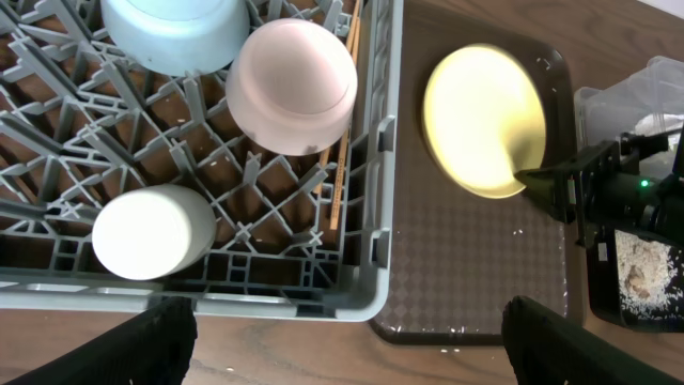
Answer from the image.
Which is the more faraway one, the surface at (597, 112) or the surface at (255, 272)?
Looking at the surface at (597, 112) and the surface at (255, 272), the one further back is the surface at (597, 112).
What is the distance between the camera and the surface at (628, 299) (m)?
The camera sees the surface at (628, 299) at a depth of 0.464 m.
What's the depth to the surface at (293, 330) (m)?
From the lens, the surface at (293, 330) is about 0.332 m away.
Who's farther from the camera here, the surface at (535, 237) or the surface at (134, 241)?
From the camera's viewpoint, the farther of the surface at (535, 237) and the surface at (134, 241) is the surface at (535, 237).
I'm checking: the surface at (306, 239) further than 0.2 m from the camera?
yes
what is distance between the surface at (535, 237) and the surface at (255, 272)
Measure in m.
From the surface at (535, 237) to the surface at (255, 272) it is 0.345 m.
